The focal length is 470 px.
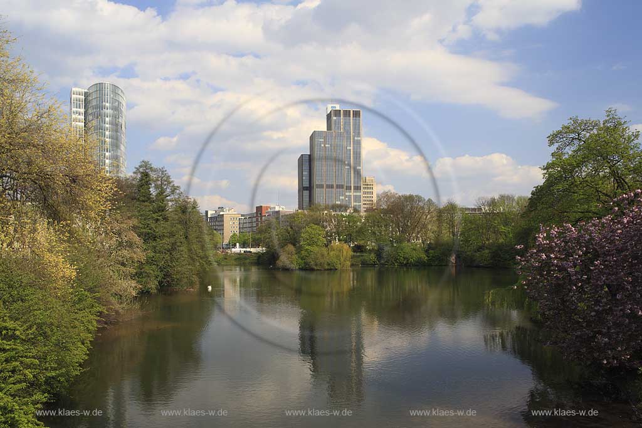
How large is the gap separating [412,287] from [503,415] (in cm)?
2724

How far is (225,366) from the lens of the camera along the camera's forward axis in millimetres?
16547

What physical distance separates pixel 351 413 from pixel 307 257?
4563 cm

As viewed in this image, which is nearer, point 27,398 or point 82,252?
point 27,398

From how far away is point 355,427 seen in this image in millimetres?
11492

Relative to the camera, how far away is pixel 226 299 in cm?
3322

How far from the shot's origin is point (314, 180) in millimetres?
31250

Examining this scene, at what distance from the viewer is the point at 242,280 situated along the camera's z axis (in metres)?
45.3

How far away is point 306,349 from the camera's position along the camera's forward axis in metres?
18.7

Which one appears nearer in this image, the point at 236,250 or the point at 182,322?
the point at 182,322

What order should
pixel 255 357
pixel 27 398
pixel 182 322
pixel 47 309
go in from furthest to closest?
1. pixel 182 322
2. pixel 255 357
3. pixel 47 309
4. pixel 27 398

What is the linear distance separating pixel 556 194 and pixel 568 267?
8450mm

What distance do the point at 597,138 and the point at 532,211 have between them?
4965 millimetres

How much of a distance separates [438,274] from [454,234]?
296 inches

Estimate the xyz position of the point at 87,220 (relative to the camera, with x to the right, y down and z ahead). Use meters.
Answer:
(-7.01, 0.21, 14.22)

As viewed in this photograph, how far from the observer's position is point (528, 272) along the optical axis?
13.8 meters

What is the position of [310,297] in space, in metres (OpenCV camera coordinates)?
(-0.77, 5.90, 33.25)

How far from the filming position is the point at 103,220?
16.5 m

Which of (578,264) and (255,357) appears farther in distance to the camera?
(255,357)

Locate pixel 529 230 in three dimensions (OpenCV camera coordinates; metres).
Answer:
(10.93, 0.85, 24.83)

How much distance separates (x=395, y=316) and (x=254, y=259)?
44155 millimetres

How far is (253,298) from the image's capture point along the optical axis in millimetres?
32688

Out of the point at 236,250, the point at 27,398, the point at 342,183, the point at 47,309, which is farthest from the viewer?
the point at 236,250
